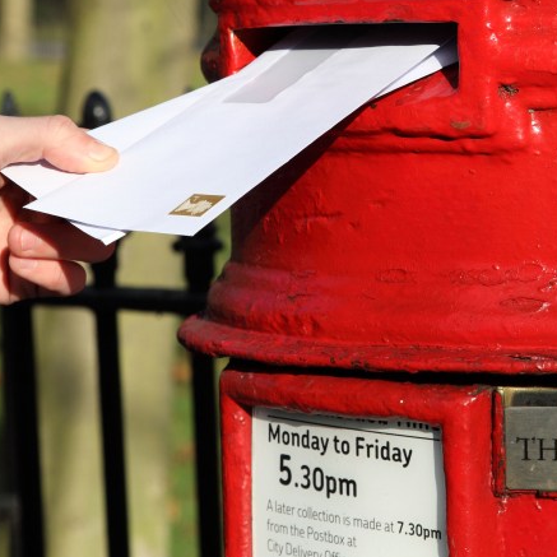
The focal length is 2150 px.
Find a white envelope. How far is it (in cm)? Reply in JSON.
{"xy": [233, 128], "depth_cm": 92.1}
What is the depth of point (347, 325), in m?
0.901
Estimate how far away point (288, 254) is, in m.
0.944
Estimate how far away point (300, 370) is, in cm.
91.2
